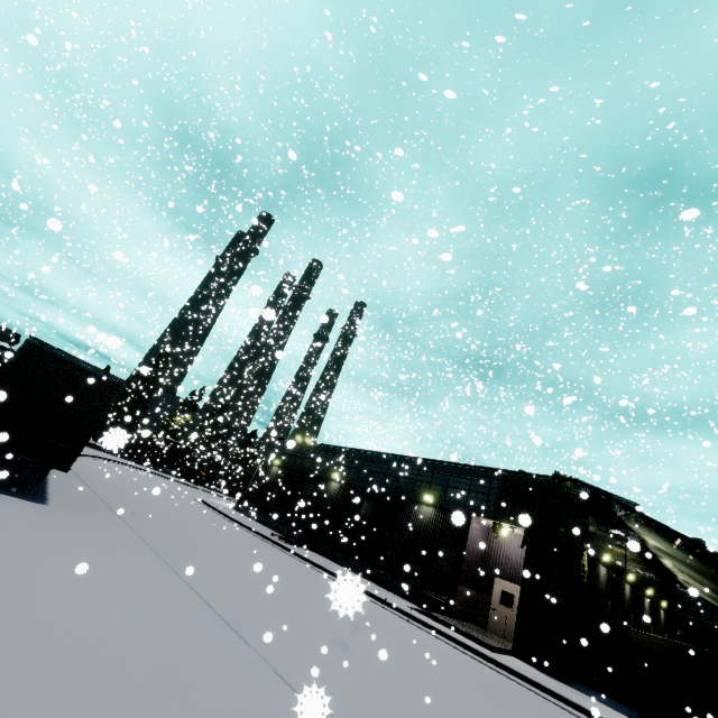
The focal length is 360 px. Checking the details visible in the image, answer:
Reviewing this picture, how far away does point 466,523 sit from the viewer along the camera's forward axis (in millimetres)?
19750

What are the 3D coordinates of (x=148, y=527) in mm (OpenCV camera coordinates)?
(-7837, 6290, 13375)

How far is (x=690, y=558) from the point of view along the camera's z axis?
16.0 meters

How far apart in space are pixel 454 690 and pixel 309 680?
4.86 meters

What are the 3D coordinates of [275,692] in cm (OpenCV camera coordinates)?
(-111, 444, 478)

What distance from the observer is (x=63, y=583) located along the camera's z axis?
18.0 feet

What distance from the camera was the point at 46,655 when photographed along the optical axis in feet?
12.2

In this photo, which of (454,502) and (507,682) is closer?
(507,682)

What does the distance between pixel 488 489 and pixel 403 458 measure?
6.57m

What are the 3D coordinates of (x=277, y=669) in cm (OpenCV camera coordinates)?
(-123, 467, 541)

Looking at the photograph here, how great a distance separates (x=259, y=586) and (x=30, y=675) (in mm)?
8990

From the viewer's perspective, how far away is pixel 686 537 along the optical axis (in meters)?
13.7

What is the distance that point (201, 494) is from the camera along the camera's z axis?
45.3 m

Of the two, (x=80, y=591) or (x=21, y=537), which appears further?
(x=21, y=537)

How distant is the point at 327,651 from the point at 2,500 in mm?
8279

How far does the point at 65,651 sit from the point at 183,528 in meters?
13.7

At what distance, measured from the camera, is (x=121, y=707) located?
3.41 metres

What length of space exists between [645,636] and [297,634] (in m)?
20.9

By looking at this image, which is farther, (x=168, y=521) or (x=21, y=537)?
(x=168, y=521)

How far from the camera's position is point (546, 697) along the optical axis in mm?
11477

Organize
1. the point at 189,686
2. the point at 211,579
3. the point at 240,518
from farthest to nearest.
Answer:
1. the point at 240,518
2. the point at 211,579
3. the point at 189,686

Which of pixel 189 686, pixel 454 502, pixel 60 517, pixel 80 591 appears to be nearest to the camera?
pixel 189 686

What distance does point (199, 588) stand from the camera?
7680 mm
